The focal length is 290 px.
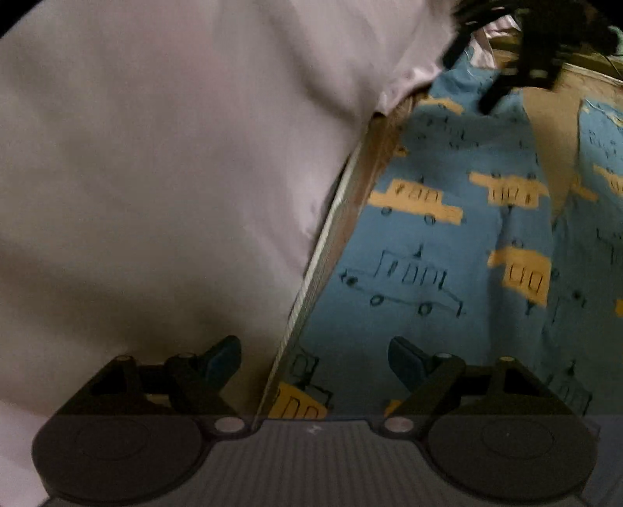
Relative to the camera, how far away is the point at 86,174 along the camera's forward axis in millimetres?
101

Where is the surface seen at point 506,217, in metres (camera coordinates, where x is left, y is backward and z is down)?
(-0.155, -0.198, -0.042)

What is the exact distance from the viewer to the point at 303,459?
0.157ft

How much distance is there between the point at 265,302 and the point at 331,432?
0.570 ft

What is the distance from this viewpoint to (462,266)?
195 mm

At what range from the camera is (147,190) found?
14.0cm

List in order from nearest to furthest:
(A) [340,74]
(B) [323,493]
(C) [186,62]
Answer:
1. (B) [323,493]
2. (C) [186,62]
3. (A) [340,74]

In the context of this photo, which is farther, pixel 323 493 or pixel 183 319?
pixel 183 319

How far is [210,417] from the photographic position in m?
0.061

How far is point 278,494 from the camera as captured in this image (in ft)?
0.126

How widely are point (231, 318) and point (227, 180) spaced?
0.101m

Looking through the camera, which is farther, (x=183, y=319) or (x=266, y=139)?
(x=266, y=139)

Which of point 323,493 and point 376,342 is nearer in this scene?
point 323,493

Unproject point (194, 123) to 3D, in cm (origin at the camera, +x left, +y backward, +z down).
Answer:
(8.0, -16.0, -9.4)

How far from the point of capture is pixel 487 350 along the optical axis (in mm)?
159

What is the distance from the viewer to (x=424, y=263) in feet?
0.676

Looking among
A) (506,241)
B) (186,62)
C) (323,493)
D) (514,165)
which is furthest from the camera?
(514,165)

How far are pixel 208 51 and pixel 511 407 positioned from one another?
0.798 feet

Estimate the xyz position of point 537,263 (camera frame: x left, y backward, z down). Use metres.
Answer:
(-0.161, -0.166, -0.004)

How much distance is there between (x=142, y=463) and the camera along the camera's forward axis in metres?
0.041

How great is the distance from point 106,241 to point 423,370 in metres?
0.161

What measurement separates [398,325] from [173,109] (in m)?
0.202

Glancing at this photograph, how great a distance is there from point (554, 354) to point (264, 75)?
0.306 meters
